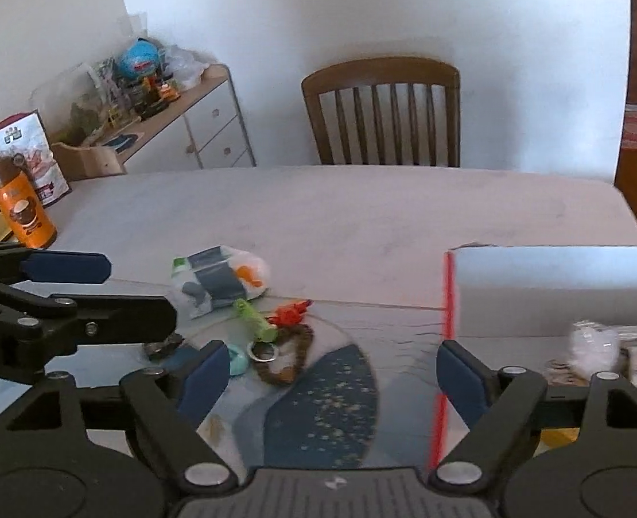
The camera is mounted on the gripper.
The spot at pixel 5,394 lies at roughly 45.0 cm from the camera.
The spot at pixel 372,400 sits 37.1 cm from the camera.
From where the picture was taken, the spot at pixel 573,88 is about 105.8 cm away.
